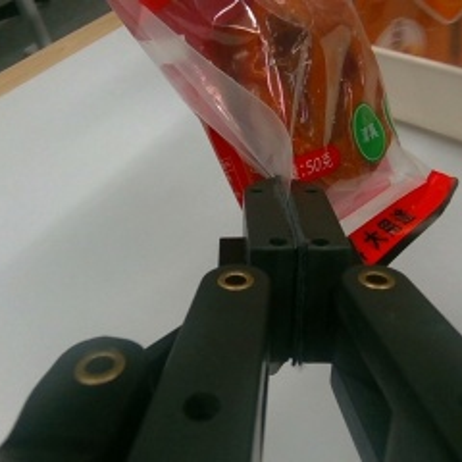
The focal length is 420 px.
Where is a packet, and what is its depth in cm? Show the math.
Location: (266, 62)
Edges: (216, 151), (371, 49)
Apparent size = √((371 - 216)² + (151 - 49)²) = 186 px
Real size ≈ 6.1 cm
Distance = focal length × real size / apparent size = 420 × 6.1 / 186 = 13.8 cm
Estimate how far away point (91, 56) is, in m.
0.364
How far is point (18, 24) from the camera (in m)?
1.928
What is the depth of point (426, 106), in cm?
25.1
